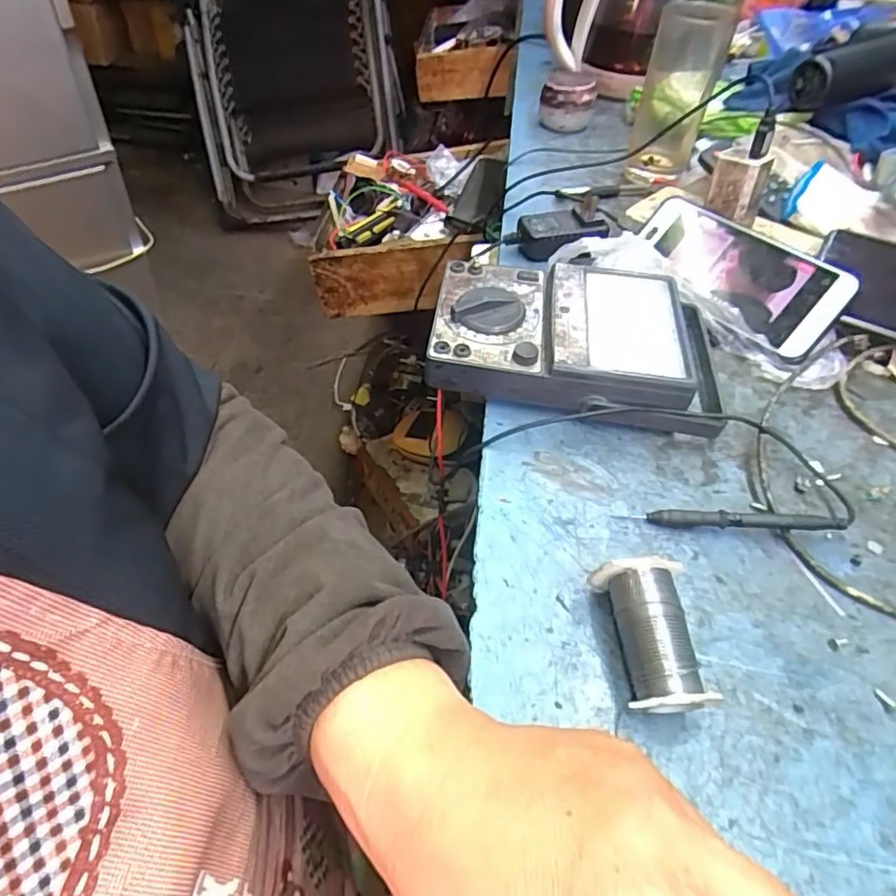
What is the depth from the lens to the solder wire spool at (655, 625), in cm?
28.1
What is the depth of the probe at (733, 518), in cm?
33.8
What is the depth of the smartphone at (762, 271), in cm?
45.4
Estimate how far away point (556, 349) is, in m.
0.394
